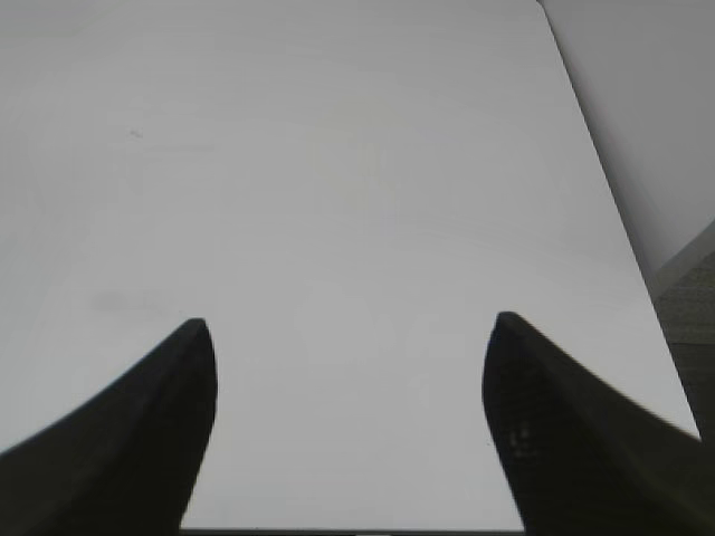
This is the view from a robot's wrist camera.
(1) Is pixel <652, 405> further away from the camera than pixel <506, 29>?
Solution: No
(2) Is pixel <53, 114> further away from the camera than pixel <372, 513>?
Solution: Yes
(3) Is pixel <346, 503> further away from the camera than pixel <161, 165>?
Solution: No
